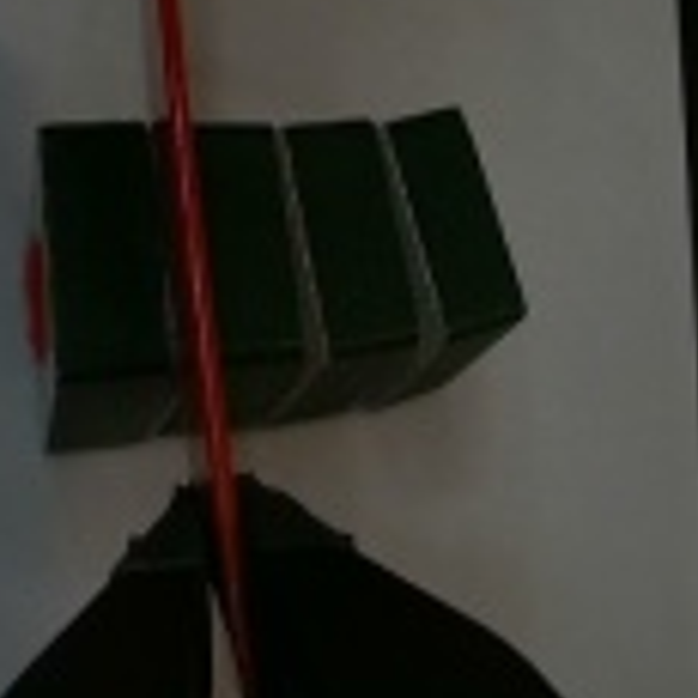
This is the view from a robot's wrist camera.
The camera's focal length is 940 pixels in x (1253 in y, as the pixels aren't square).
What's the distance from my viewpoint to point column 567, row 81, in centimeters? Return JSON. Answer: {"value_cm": 24.9}
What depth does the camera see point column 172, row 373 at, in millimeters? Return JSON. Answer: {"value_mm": 155}
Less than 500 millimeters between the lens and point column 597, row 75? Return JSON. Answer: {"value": true}
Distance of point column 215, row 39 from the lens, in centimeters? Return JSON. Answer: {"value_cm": 21.1}
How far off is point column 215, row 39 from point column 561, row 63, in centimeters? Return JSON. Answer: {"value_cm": 9.2}
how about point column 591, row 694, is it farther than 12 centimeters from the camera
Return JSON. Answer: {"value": true}
